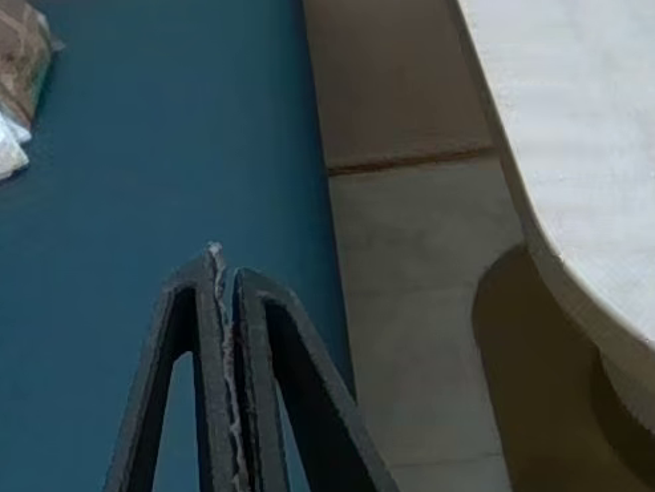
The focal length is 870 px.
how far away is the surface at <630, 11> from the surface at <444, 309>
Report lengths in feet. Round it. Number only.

3

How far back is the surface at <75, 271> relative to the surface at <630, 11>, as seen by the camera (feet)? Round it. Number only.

1

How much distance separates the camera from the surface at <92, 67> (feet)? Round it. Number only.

4

